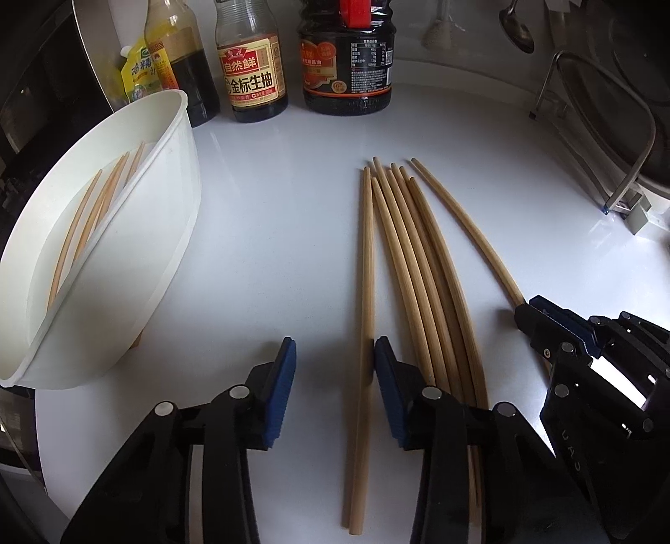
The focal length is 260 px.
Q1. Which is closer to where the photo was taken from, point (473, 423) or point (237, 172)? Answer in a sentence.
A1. Looking at point (473, 423) and point (237, 172), the camera sits closer to point (473, 423).

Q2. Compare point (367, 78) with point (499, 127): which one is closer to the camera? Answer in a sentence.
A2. Of point (367, 78) and point (499, 127), nearest the camera position is point (367, 78).

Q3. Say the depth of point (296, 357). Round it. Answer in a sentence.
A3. Seen from the camera, point (296, 357) lies at a depth of 12 cm.

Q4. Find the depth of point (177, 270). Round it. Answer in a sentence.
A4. The camera is separated from point (177, 270) by 15 cm.

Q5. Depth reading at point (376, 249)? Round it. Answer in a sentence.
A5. Point (376, 249) has a depth from the camera of 15 cm.

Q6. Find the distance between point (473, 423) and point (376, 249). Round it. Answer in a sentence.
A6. Measured in 3D, the distance from point (473, 423) to point (376, 249) is 11 cm.

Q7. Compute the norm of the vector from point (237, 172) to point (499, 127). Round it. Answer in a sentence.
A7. Going straight from point (237, 172) to point (499, 127) covers 32 cm.

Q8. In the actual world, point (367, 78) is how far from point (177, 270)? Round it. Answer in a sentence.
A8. The direct distance between point (367, 78) and point (177, 270) works out to 24 cm.

